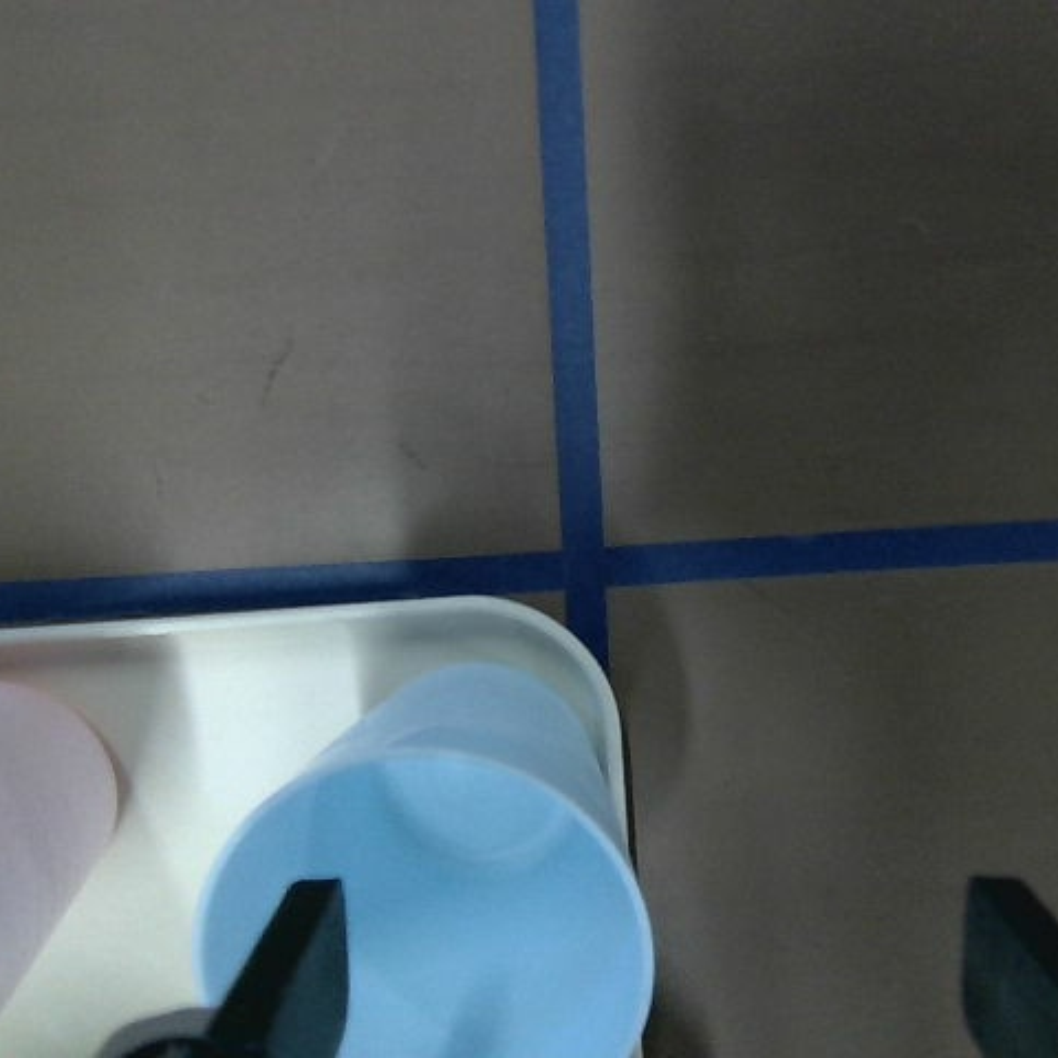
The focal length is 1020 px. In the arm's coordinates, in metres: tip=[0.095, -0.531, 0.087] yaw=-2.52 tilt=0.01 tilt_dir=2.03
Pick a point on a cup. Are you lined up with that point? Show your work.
Cup: at (459, 814)
Where the gripper would land: (639, 720)
Gap right in the picture: about -0.045 m
Gap up in the picture: about -0.022 m
Picture right, in the arm's axes = (cos(yaw), sin(yaw)) = (cos(-2.52), sin(-2.52)) = (-0.813, -0.582)
Picture up, in the arm's axes = (-sin(yaw), cos(yaw)) = (0.582, -0.813)
Move = gap right * picture right + gap up * picture up = -0.045 * (-0.813, -0.582) + (-0.022) * (0.582, -0.813) = (0.024, 0.044) m
New position = tip + move = (0.095, -0.531) + (0.024, 0.044) = (0.119, -0.487) m
Distance to move = sqrt(0.024^2 + 0.044^2) = 0.050 m
Lined up (within 0.02 m)? 0.050 >= 0.02, so no
